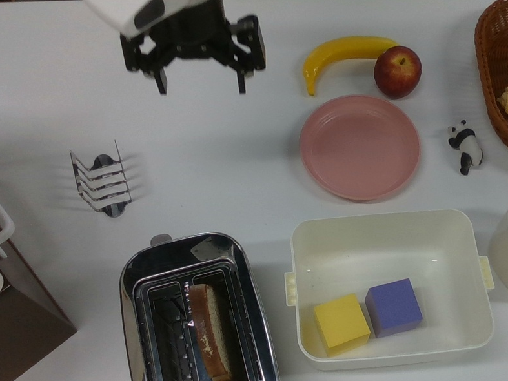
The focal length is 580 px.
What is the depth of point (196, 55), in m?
0.624
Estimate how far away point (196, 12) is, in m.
0.539
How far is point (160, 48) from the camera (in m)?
0.629
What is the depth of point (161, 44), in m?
0.608
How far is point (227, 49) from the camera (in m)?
0.635
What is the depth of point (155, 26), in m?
0.562
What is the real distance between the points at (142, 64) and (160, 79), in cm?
2.7
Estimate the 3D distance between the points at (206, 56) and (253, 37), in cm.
6.1
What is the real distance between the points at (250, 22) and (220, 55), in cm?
4.8
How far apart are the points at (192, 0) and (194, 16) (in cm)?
2.6
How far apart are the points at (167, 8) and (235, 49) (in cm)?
14.5
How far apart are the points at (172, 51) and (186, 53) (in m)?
0.021
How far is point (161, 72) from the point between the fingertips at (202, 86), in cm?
5.2
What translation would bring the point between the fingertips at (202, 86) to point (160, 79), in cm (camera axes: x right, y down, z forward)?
-4.1, -0.2, -3.1
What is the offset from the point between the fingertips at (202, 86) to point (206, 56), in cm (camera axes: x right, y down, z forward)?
1.8, -1.9, -6.2
